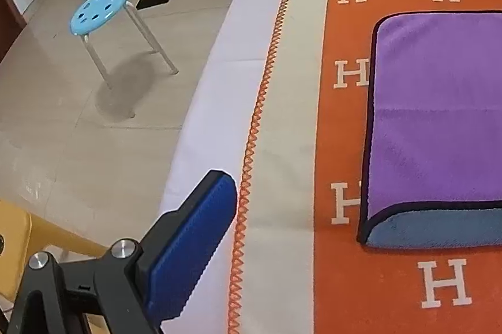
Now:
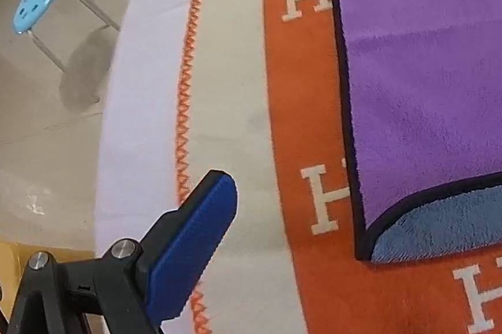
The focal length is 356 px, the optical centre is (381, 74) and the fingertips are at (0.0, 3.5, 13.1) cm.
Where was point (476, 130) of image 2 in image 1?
[447, 176]
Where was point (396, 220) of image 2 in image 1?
[386, 219]
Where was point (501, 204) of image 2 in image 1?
[456, 222]
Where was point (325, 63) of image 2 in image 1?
[358, 122]
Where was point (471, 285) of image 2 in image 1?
[428, 274]
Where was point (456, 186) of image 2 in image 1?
[428, 204]
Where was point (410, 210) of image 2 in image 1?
[396, 214]
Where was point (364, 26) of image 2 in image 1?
[387, 101]
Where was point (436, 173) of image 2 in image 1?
[416, 195]
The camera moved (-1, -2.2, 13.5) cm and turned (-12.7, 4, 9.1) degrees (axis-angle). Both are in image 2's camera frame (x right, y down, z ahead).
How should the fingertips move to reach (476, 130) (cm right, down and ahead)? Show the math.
In image 1: (447, 176)
Lens distortion: too large to triangulate
Estimated depth ≈ 23.3 cm
Right of the camera ≈ 6.4 cm
Down from the camera ≈ 3.8 cm
From the fingertips = (right, down, depth) - fingertips = (6.4, 3.8, 23.3) - (0.0, 3.5, 13.1) = (6.4, 0.3, 10.2) cm
Would closing now pinch that exact spot? no
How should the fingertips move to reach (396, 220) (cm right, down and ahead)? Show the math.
In image 1: (386, 219)
Lens distortion: small
With the camera's turn undone = (386, 219) rotated by (12.7, -4, -9.1) degrees = (377, 133)
Parallax in y = 133 - 220 = -87 px
Pixels from centre = 133 - 74 = 59 px
Depth = (focal length × move down - pixels from centre × move ahead) / parallax = (356 × (-2.2) - 59 × 13.5) / (-87) = (-783.2 - 796.5) / (-87) = -1579.7 / (-87) = 18.2 cm
Right of the camera ≈ 0.8 cm
Down from the camera ≈ 8.0 cm
From the fingertips = (right, down, depth) - fingertips = (0.8, 8.0, 18.2) - (0.0, 3.5, 13.1) = (0.8, 4.5, 5.1) cm
Would closing now pinch that exact spot? no
